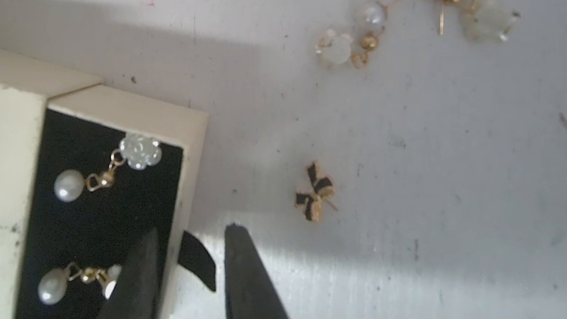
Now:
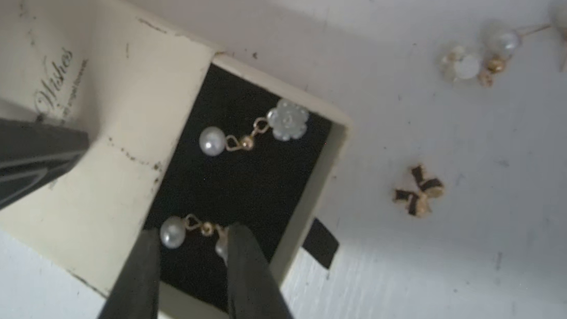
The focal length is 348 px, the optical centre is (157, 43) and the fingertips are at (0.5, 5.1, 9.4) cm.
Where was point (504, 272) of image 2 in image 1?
[421, 263]
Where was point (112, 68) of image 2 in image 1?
out of view
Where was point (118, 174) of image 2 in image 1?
out of view
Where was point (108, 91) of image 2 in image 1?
out of view
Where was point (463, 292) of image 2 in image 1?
[387, 288]
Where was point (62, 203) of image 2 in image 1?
out of view
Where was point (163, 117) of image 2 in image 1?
[10, 176]
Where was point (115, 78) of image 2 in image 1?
out of view
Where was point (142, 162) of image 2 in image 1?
[1, 226]
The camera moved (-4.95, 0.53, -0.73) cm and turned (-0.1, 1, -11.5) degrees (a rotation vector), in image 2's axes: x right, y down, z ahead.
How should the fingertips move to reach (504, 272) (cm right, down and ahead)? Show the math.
Same point in image 1: (421, 263)
Lens distortion: small
With the camera's turn undone = (421, 263) rotated by (0.1, -1, 11.5) degrees = (363, 307)
Parallax in x = 363 - 504 = -141 px
Pixels from centre = 363 - 157 = 206 px
Depth = (focal length * move right - pixels from centre * move ahead) / parallax = (348 * (-4.95) - 206 * (-0.73)) / (-141) = (-1722.6 - (-150.38)) / (-141) = -1572.22 / (-141) = 11.2 cm
Right of the camera: about 11.2 cm
Down from the camera: about 7.0 cm
Offset = (right, down, depth) - fingertips = (11.2, 7.0, 11.2) - (0.5, 5.1, 9.4) = (10.7, 1.9, 1.8) cm
Is that point where the fingertips would close? no
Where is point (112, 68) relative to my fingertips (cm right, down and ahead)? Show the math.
Same point in image 1: out of view, so can't triangulate
Estimated depth: about 10.2 cm
Right of the camera = (x - centre x) * depth / focal length = (112 - 157) * 10.2 / 348 = -1.3 cm
Down from the camera = (y - centre y) * depth / focal length = (68 - 43) * 10.2 / 348 = 0.7 cm
Offset = (right, down, depth) - fingertips = (-1.3, 0.7, 10.2) - (0.5, 5.1, 9.4) = (-1.8, -4.4, 0.8) cm
Is that point where the fingertips would close? no
